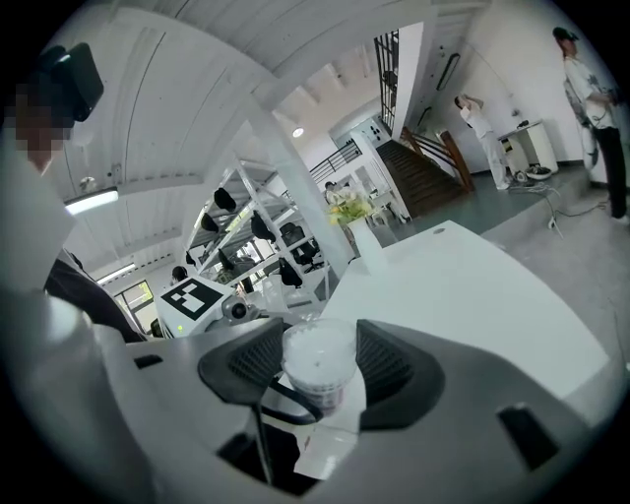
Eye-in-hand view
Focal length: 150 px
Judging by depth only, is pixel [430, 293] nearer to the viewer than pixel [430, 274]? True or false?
True.
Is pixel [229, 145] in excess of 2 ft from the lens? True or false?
True.
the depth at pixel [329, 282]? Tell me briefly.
Depth: 5 ft.
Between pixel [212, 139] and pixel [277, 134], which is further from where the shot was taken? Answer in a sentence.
I think pixel [212, 139].
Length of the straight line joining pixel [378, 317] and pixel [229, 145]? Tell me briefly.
Just about 8 ft.
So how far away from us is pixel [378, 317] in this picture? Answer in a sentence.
It's about 1 ft away.
